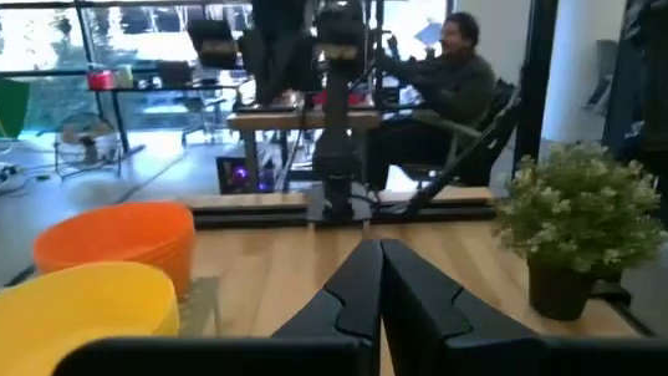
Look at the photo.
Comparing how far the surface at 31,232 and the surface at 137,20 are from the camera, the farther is the surface at 137,20.
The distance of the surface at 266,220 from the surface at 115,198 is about 2.86 m.
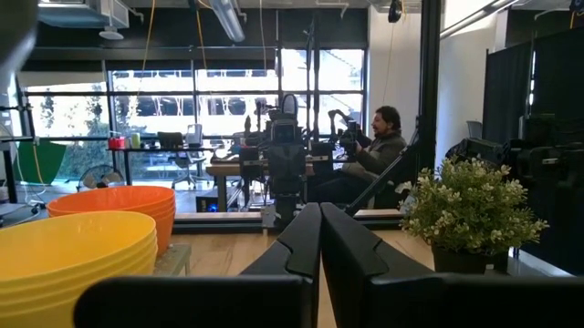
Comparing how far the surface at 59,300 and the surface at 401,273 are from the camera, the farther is the surface at 59,300.
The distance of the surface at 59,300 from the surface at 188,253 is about 0.19 m.
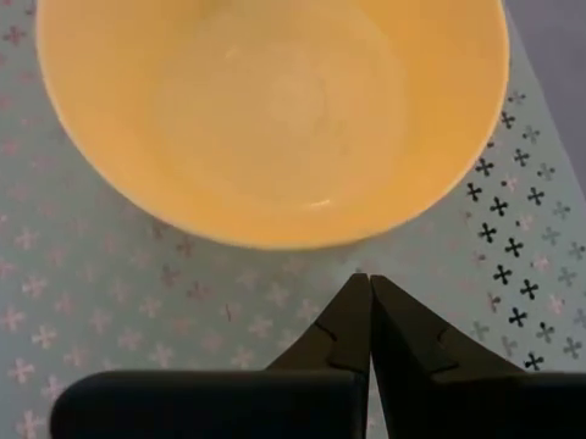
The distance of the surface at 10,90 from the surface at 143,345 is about 0.10 m.
